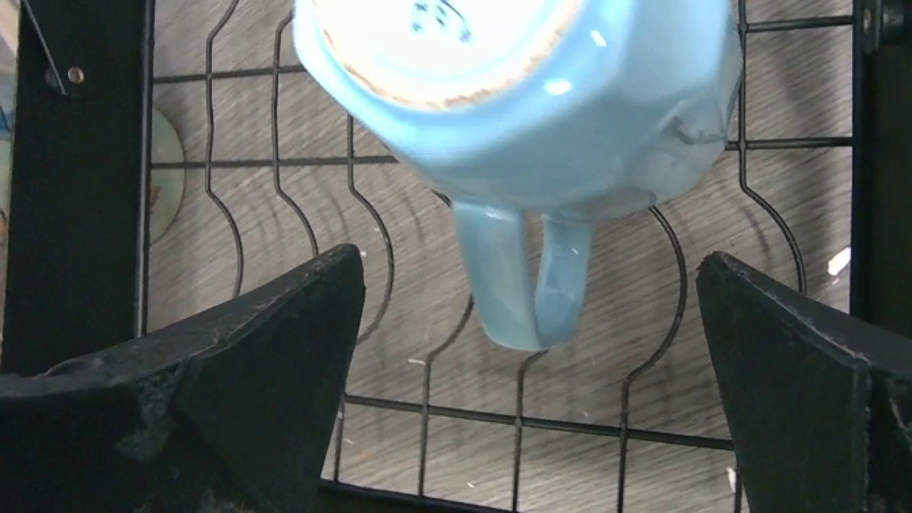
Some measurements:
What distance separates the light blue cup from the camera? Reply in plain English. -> The camera sees the light blue cup at a depth of 3.4 inches.
